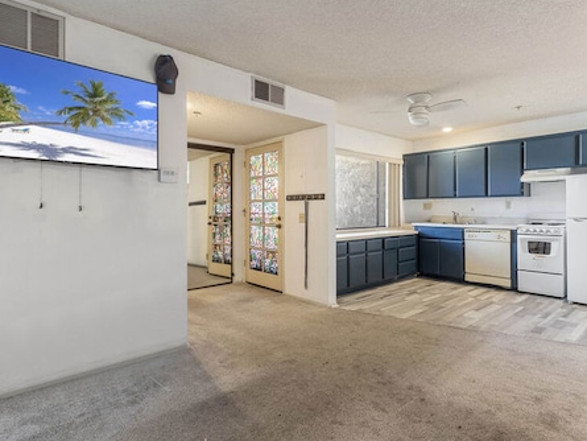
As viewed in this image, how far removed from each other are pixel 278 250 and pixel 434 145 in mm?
3612

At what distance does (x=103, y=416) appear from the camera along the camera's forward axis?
2.23m

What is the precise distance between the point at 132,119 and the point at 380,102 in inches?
115

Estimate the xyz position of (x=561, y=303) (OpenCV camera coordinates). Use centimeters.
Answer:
(338, 103, 438)

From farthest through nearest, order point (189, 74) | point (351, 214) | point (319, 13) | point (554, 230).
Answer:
point (351, 214), point (554, 230), point (189, 74), point (319, 13)

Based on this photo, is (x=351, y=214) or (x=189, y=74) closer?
(x=189, y=74)

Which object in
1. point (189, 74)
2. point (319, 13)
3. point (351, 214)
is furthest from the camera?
point (351, 214)

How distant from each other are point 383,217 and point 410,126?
1788 millimetres

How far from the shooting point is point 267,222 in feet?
17.7

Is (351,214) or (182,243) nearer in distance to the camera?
(182,243)

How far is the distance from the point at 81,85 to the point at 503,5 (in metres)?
2.92

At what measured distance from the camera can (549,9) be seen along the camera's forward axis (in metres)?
2.26

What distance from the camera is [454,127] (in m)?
5.68

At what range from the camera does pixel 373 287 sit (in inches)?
213

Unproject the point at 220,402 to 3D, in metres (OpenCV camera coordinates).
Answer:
(-0.44, 1.11, 2.33)

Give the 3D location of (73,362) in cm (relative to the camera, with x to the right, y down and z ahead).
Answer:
(-154, 99, 271)

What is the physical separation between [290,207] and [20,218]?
305cm

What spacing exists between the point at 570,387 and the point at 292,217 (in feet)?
11.1

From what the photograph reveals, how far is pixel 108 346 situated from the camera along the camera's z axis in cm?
286

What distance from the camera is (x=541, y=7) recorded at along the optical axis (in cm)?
223

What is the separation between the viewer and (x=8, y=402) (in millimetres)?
2421

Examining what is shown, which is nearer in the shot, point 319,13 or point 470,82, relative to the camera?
point 319,13

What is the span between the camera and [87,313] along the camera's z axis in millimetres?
2747
